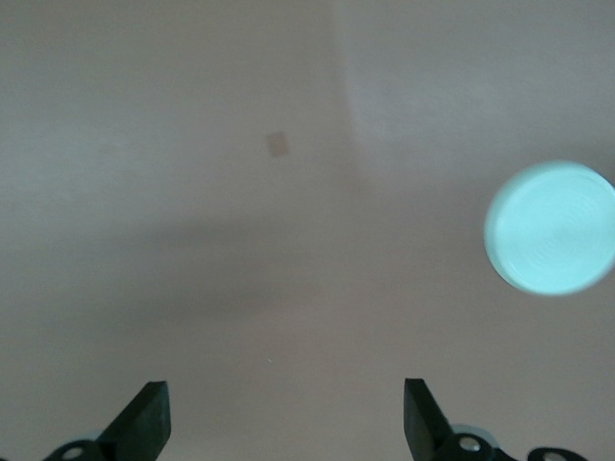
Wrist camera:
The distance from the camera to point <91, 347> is 57.7 centimetres.
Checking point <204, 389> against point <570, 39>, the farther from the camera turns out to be point <204, 389>.
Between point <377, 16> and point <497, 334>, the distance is 45.6 centimetres.
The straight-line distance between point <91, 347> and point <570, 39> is 76.3 centimetres.
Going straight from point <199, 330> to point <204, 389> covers 9.4 centimetres.
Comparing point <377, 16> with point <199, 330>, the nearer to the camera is point <377, 16>.
